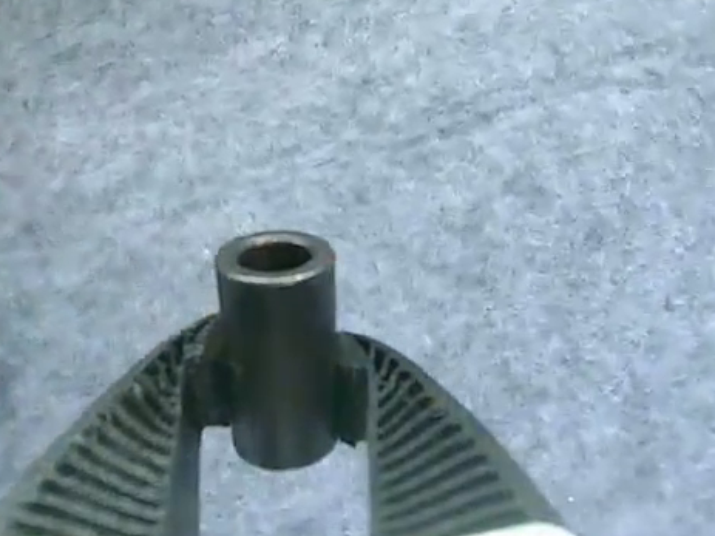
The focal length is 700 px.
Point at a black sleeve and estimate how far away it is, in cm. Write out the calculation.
Location: (274, 342)
Edge pixels: (271, 232), (271, 468)
Span in the image = 468 - 232 = 236 px
Physical span ~ 3.8 cm
Distance from the camera = focal length * physical span / span in the image = 700 * 3.8 / 236 = 11.3 cm
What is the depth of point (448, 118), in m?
0.19
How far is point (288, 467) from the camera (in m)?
0.12
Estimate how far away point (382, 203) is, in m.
0.19
